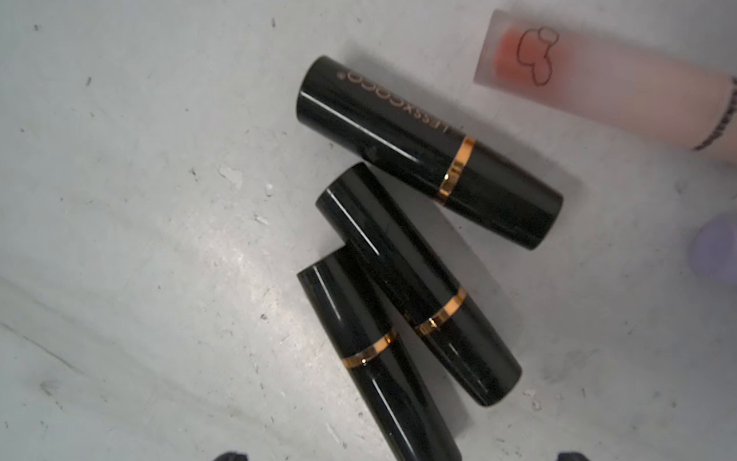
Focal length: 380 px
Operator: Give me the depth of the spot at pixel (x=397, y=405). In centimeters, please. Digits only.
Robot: 11.8
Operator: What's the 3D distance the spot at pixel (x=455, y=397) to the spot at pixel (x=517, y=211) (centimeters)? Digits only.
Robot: 6.7
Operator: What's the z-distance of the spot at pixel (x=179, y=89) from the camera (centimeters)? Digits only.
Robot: 13.8
